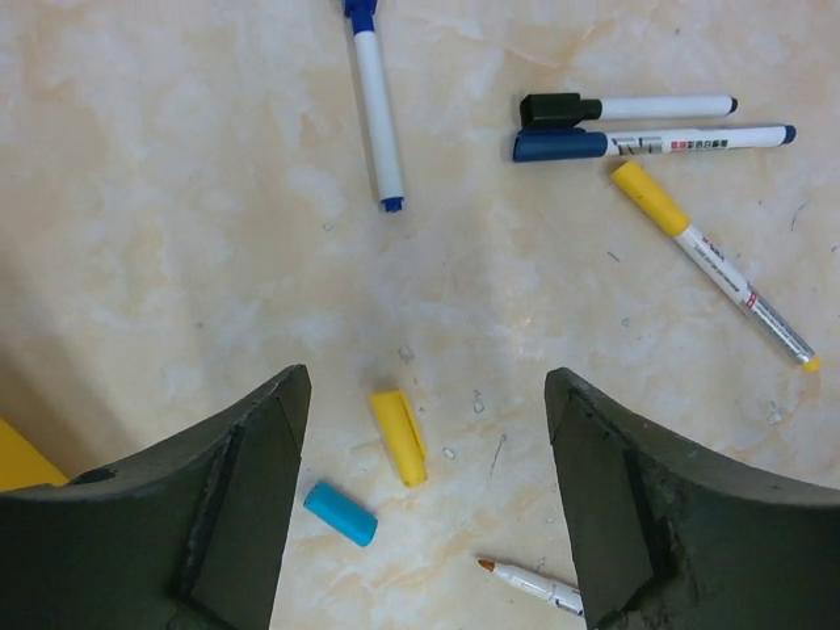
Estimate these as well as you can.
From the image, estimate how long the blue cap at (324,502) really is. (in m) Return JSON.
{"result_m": 0.030}
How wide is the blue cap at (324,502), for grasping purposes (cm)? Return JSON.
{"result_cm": 1.2}
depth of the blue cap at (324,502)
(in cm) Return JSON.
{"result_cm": 20.3}
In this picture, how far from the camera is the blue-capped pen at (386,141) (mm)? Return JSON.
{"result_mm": 205}
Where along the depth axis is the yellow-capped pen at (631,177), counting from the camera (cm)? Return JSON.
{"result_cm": 22.4}
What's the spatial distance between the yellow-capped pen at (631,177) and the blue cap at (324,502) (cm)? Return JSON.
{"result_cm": 18.9}
